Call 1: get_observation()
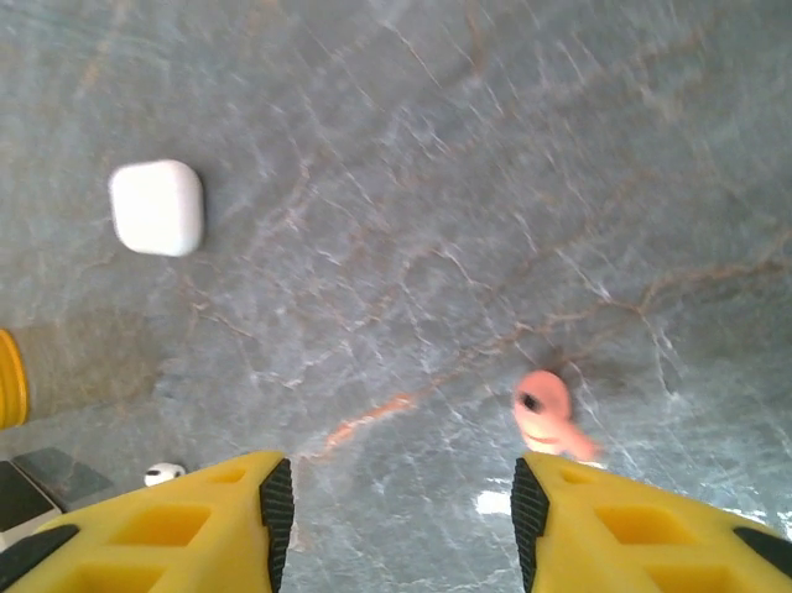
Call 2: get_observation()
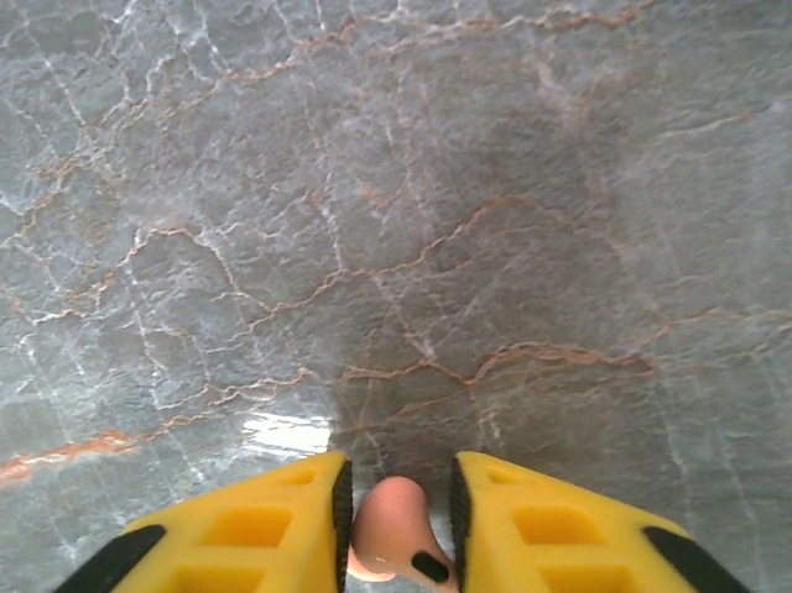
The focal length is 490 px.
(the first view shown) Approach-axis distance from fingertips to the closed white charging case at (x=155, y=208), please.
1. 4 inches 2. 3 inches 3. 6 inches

3.

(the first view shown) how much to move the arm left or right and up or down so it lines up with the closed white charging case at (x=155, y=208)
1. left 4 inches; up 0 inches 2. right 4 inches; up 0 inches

1.

